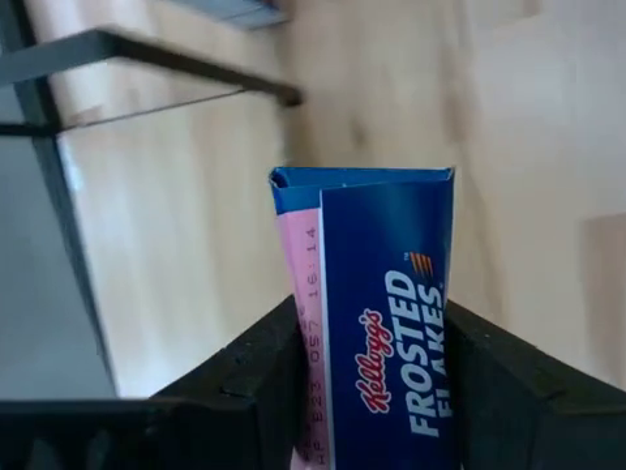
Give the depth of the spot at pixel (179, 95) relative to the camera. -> I'd say 35.2 cm.
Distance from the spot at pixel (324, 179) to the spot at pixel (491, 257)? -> That's roughly 23.5 cm.
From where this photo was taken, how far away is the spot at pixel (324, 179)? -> It's 8.5 cm away.
